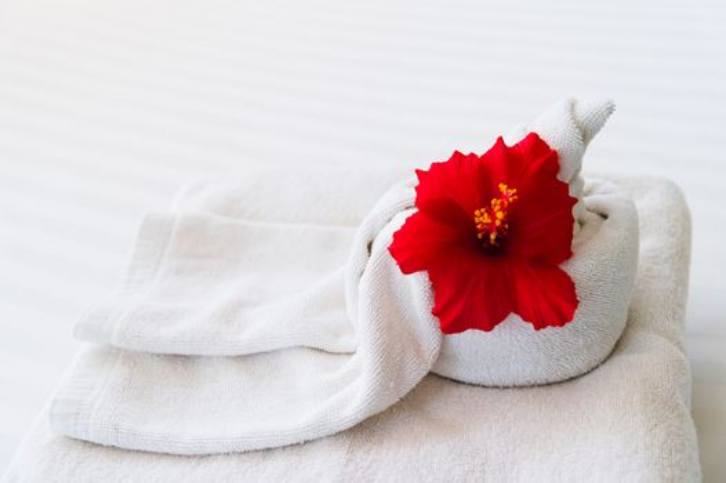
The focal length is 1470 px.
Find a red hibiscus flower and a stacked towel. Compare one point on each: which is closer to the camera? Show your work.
Red hibiscus flower: pixel (493, 238), depth: about 87.4 cm
Stacked towel: pixel (316, 311), depth: about 98.7 cm
Compare the depths: 87.4 < 98.7
Closer: red hibiscus flower
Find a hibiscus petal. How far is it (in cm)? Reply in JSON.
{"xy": [540, 207], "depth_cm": 88.1}
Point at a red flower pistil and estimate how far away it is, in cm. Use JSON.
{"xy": [494, 218], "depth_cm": 87.0}
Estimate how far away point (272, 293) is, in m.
1.04
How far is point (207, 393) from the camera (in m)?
0.96
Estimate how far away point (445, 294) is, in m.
0.87
